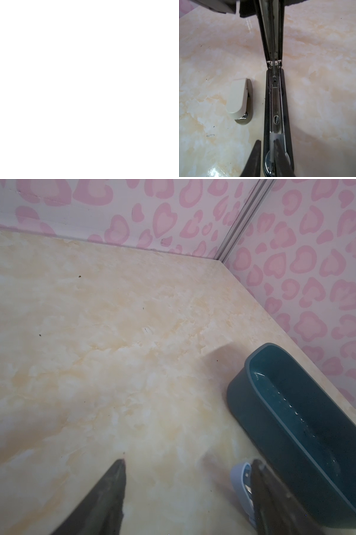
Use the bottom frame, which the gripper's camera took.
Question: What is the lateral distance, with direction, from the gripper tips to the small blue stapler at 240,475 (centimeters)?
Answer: right 5.6 centimeters

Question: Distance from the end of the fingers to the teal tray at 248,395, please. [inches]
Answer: about 7.5 inches

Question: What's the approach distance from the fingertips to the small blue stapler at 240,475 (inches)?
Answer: about 2.6 inches

